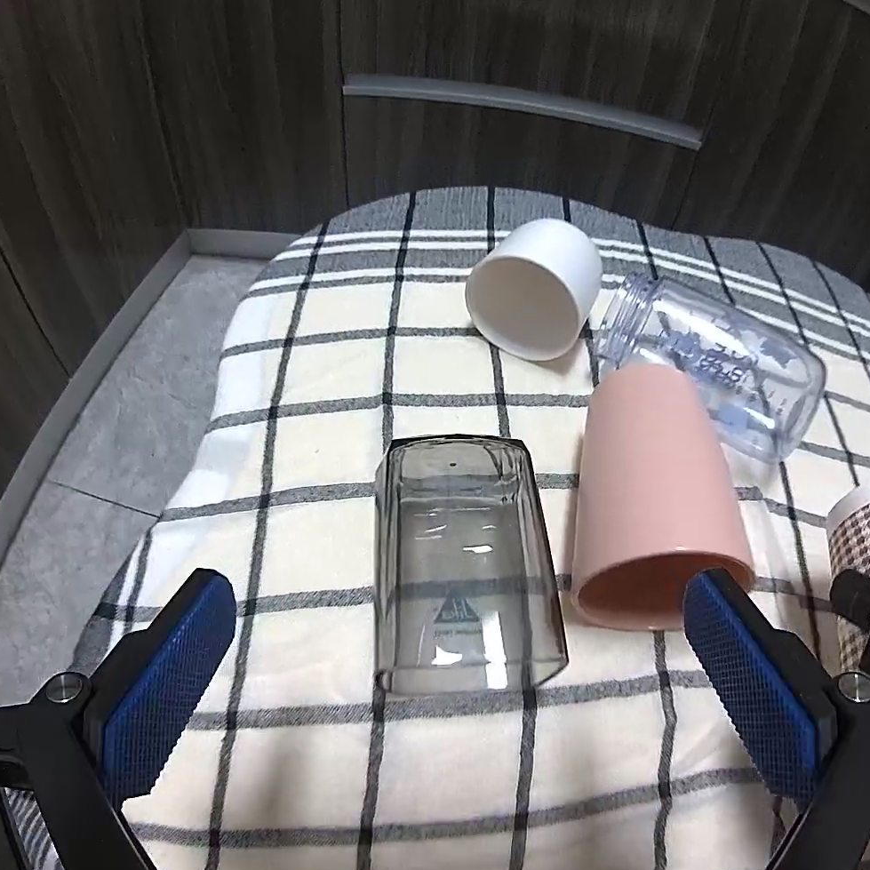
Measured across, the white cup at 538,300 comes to sixty-five millimetres.
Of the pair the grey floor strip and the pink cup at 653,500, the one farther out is the grey floor strip.
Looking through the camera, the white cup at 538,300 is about two hundred eighty-five millimetres away.
